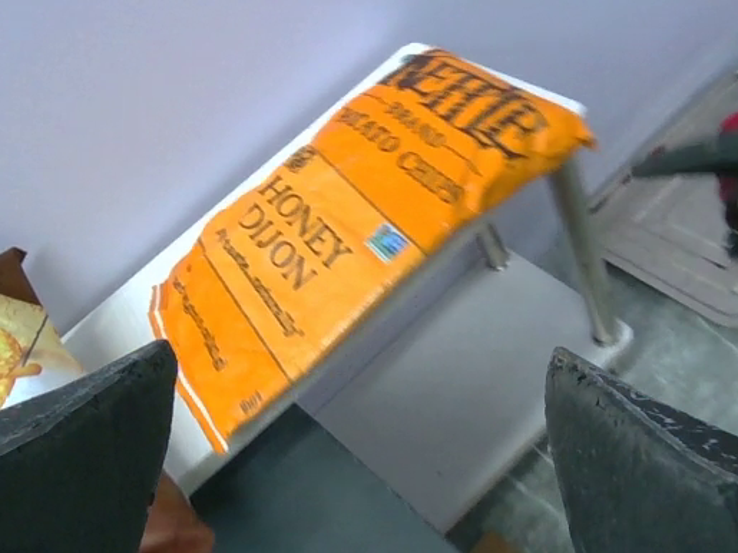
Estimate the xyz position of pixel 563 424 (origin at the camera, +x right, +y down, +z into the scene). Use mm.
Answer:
(41, 31, 130)

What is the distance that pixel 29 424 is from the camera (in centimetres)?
9.3

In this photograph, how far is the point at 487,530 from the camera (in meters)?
0.606

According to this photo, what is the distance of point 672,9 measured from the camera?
706 millimetres

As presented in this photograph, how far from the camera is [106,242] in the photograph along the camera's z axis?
47.8 cm

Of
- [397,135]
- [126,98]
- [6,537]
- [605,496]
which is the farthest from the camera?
[126,98]

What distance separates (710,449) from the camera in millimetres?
84

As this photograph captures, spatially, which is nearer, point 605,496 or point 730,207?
point 605,496

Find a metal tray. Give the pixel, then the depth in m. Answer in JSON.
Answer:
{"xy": [697, 247], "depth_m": 0.687}

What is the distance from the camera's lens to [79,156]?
0.440 metres

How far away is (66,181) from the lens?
443 millimetres

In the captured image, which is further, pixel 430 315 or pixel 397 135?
pixel 430 315

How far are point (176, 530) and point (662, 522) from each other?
0.253 metres

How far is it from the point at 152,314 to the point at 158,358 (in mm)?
288

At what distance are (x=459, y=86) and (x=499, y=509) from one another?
0.424 m

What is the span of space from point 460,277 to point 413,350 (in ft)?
0.345

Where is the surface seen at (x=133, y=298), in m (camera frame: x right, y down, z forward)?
(-0.180, 0.017, 0.479)

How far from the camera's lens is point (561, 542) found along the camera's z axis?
57.1 cm
